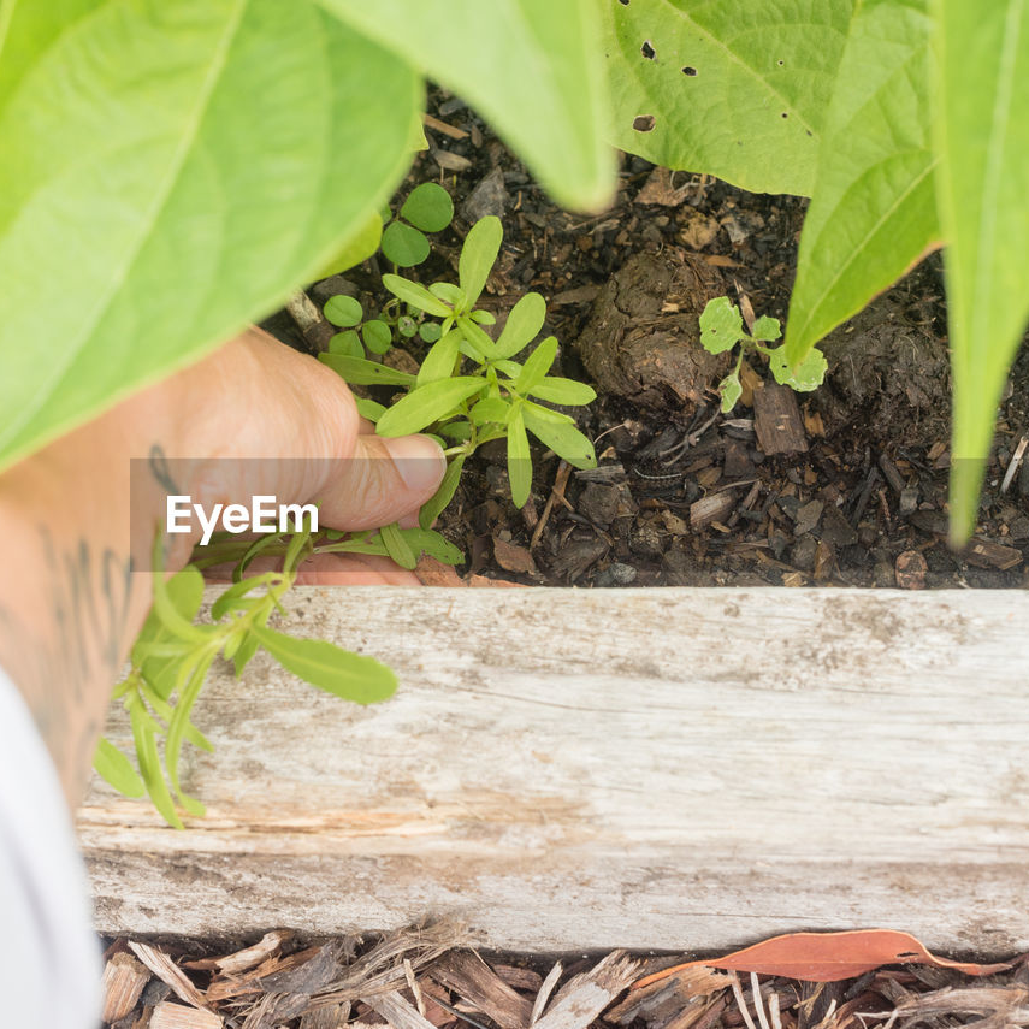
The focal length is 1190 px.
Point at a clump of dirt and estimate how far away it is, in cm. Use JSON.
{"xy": [652, 333], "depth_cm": 31.4}
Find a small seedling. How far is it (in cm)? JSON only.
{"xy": [480, 380], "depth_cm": 27.8}
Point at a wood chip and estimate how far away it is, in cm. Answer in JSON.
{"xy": [246, 953], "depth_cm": 28.9}
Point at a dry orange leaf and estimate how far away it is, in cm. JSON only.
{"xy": [828, 957], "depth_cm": 26.8}
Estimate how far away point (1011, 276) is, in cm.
12.1
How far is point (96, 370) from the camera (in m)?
0.127
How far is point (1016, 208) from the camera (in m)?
0.123
